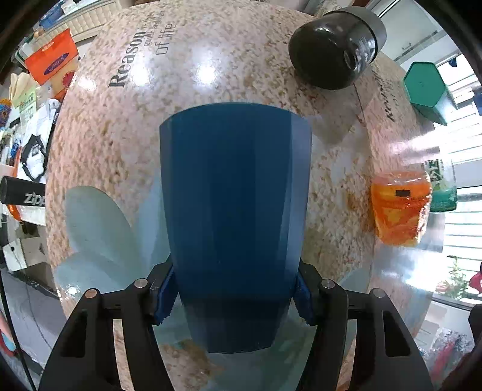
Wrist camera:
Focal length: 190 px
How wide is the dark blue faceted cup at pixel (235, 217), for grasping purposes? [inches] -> 2in
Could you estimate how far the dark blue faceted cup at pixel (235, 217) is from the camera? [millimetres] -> 61mm
